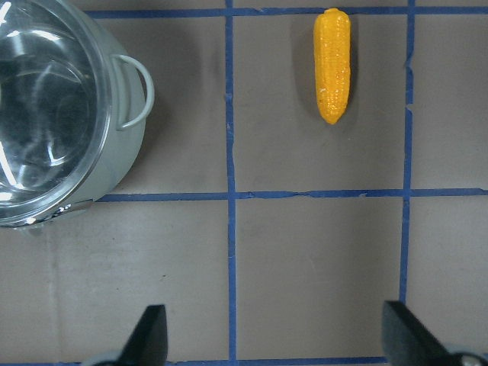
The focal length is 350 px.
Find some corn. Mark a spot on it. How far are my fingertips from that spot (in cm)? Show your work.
Where the fingertips would meet: at (272, 313), depth ≈ 16.0 cm
Corn: at (332, 24), depth ≈ 42.0 cm
Forward = object depth - fingertip depth = 42.0 - 16.0 = 26.0 cm
Right of the fingertips ≈ 9.0 cm
Down from the fingertips ≈ -24.6 cm
Straight-line distance = √(forward² + right² + down²) = √(26.0² + 9.0² + (-24.6)²) = 36.9 cm
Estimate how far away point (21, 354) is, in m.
0.491
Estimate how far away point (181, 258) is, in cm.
48.0
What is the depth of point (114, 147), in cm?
35.3
